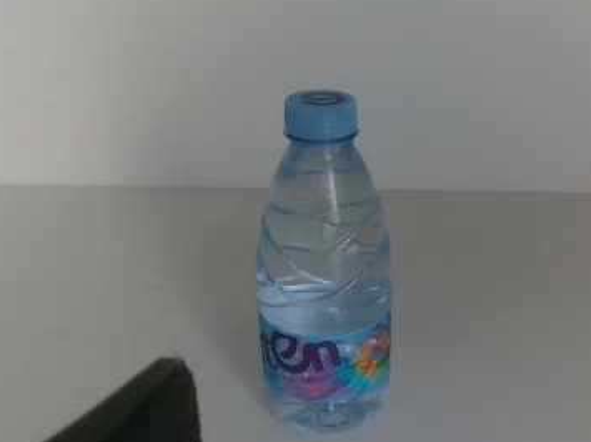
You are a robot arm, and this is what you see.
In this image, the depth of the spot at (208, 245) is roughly 22.6 in.
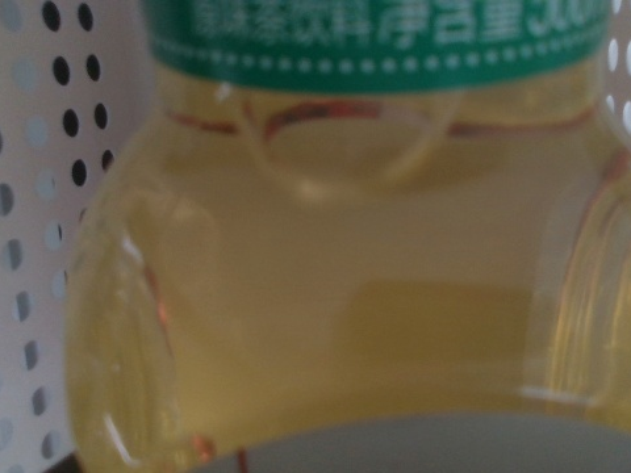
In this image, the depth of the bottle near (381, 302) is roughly 7.1 in.
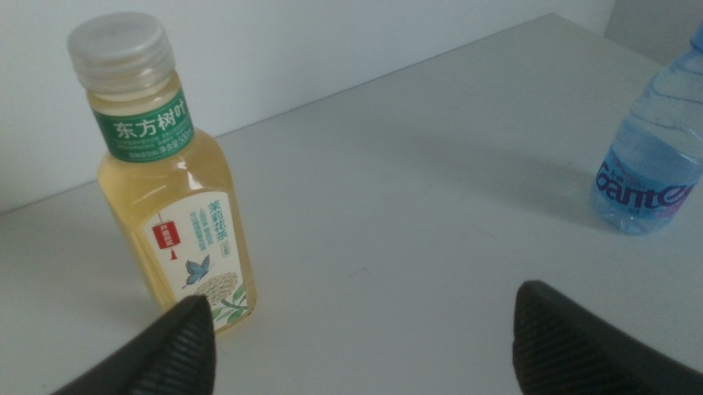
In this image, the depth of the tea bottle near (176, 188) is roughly 9.7 in.
